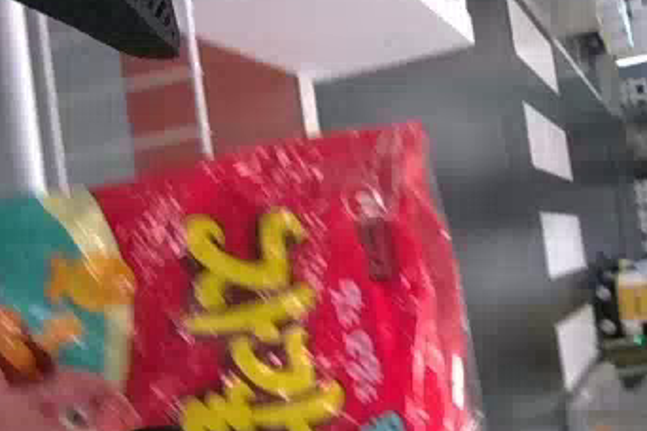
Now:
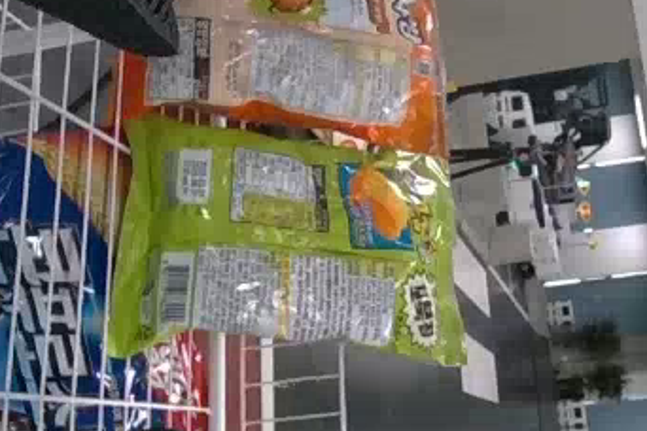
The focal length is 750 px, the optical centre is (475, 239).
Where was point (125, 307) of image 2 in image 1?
out of view
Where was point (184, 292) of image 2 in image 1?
out of view
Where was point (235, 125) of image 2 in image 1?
out of view
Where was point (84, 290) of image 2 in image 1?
out of view
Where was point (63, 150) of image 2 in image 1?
out of view
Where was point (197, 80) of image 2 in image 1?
out of view
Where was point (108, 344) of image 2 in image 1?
out of view
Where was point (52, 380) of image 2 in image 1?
out of view
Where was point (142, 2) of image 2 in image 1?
on the gripper
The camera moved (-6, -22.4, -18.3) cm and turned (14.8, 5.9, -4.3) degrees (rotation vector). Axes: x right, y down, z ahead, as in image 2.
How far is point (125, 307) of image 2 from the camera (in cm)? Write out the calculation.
Same point in image 1: out of view, so can't triangulate
Depth by eye ≈ 45.3 cm
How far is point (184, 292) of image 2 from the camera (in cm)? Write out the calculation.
Same point in image 1: out of view, so can't triangulate
Depth by eye ≈ 45.2 cm
